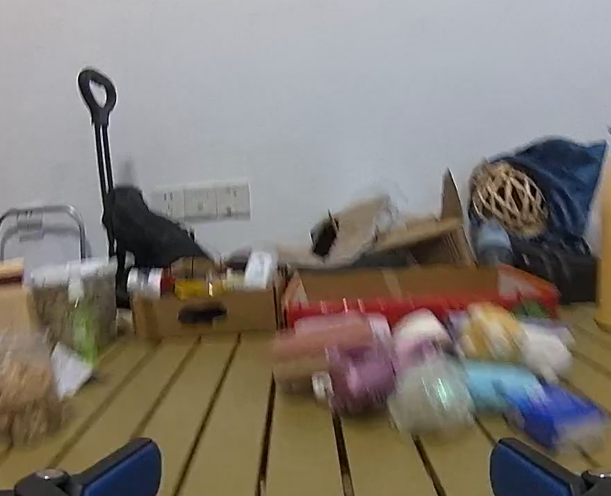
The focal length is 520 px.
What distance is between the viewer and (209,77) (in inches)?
51.33

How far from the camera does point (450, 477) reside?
31.8cm

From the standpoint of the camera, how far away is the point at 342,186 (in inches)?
52.70

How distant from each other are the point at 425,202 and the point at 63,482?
51.90 inches

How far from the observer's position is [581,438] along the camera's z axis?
0.326 metres

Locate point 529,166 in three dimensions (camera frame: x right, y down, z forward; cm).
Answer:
(54.4, -21.4, 117.9)

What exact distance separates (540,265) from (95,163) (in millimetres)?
1120

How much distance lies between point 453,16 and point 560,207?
0.610m

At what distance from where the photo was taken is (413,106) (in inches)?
52.06

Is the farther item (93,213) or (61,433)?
(93,213)

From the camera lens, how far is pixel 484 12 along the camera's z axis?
4.266 feet

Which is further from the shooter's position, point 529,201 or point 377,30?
point 377,30

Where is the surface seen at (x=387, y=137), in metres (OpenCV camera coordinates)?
(0.212, -0.293, 1.329)

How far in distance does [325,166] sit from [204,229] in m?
0.355

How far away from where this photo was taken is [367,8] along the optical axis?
1.295m

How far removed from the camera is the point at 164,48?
1290 mm

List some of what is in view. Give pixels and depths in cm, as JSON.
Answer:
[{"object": "slatted wooden table", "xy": [222, 404], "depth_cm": 48.2}, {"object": "snack jar", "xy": [18, 396], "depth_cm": 39.5}, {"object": "cardboard box", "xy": [204, 307], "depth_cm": 73.1}]

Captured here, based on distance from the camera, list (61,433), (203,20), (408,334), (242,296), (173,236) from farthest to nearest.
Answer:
1. (203,20)
2. (173,236)
3. (242,296)
4. (408,334)
5. (61,433)
